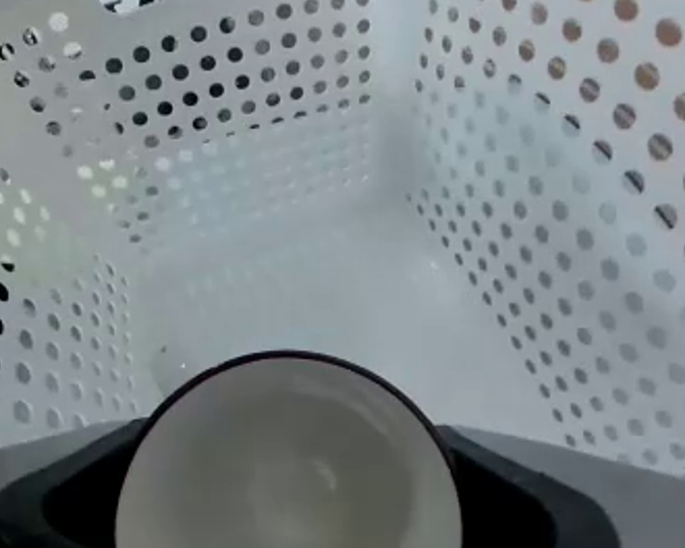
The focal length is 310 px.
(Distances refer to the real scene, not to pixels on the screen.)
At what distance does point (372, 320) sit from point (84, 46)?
0.729ft

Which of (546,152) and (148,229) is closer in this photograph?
(546,152)

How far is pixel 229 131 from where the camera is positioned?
171 millimetres

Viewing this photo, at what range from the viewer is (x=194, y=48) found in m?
0.126

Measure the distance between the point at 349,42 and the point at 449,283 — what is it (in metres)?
0.159

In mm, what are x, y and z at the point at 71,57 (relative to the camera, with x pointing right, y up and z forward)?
(-124, 106, 96)

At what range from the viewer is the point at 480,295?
18.9 cm

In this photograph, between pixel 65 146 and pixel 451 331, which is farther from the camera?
pixel 451 331

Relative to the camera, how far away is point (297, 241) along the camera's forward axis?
227 millimetres

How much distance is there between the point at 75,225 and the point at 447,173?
0.227 metres

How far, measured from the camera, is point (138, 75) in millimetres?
121

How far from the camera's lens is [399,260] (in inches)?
8.55

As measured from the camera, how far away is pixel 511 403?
168 millimetres

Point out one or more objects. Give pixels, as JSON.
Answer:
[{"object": "cream cup", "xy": [289, 509]}, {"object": "white perforated basket", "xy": [594, 216]}]

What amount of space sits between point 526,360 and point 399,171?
5.94 inches

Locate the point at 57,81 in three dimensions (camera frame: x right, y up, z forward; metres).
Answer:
(-0.135, 0.097, 0.099)

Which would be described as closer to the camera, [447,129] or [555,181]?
[555,181]

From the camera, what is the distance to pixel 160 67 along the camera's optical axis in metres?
0.125
